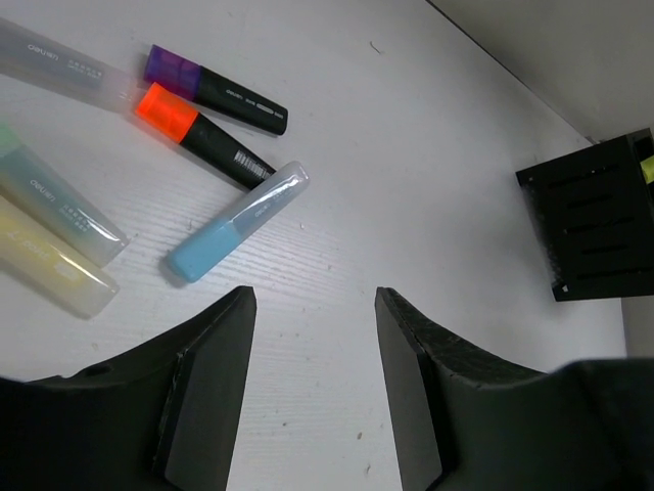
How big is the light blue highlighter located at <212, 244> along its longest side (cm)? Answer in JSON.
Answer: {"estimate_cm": 11.6}
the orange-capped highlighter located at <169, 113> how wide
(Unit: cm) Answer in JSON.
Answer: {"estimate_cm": 2.4}
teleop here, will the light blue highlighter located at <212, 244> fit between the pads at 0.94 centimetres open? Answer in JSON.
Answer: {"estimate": false}
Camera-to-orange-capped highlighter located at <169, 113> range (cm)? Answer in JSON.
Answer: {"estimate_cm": 25.4}
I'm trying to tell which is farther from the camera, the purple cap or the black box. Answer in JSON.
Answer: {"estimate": "black box"}
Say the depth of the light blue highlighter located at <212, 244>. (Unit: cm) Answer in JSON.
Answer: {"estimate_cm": 25.3}
